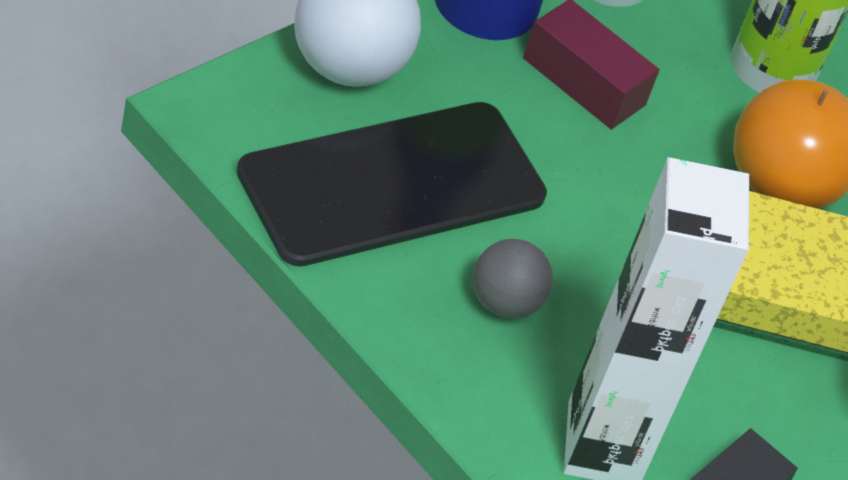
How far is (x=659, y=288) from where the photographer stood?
1105mm

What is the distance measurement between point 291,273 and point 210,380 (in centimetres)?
90.0

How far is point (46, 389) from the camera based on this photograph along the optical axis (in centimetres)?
210.9

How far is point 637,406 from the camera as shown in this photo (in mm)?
1170

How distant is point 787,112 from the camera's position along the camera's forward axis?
4.315 ft

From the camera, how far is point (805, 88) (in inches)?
52.22

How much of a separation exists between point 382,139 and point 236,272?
3.030 feet

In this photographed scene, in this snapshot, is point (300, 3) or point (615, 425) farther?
point (300, 3)

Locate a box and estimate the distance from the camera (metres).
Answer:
(657,319), 1.121 metres

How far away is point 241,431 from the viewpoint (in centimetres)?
212.1

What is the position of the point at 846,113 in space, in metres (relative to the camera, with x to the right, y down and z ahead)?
(0.220, -0.066, 1.321)

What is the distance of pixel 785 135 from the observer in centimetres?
131.1

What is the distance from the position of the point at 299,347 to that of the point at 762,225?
937 mm

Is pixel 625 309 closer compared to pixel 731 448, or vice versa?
pixel 625 309

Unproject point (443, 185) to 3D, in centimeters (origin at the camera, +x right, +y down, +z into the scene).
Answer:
(1.0, -2.8, 130.8)

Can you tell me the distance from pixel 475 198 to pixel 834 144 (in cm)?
18.8

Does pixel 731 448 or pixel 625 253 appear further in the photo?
pixel 625 253

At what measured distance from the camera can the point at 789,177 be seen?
131.4 cm

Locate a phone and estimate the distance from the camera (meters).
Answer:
(389, 183), 1.301 meters
